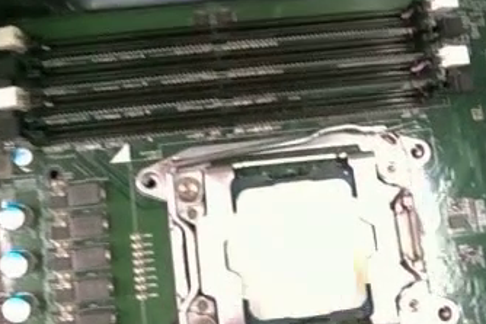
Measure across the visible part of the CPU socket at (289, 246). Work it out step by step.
Actual size ≈ 8.3 cm
Endpoints: (173, 264), (419, 227)
Apparent size = √((419 − 173)² + (264 − 227)²) = 249 px
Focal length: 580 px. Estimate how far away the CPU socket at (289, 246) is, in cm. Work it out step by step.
Depth = focal length × actual size / apparent size = 580 × 8.3 / 249 = 19.3 cm
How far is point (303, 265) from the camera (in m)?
0.187
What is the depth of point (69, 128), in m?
0.194
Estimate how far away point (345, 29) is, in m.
0.208
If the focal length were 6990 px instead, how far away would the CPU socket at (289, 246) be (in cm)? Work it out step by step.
Depth = focal length × actual size / apparent size = 6990 × 8.3 / 249 = 233.0 cm
